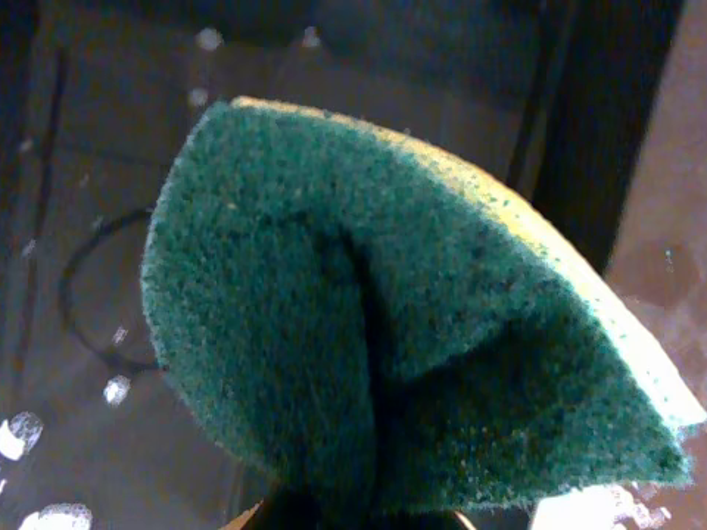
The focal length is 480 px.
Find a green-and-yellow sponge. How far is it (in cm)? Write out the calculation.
Position in the image: (408, 355)
Endpoints: (167, 184), (608, 482)
Size in pixels = √((608 - 167)² + (482 - 184)²) = 532 px
True size ≈ 7.3 cm
Depth = focal length × true size / size in pixels = 480 × 7.3 / 532 = 6.6 cm
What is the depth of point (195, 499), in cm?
15.1
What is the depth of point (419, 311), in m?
0.07
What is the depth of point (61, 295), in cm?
13.8
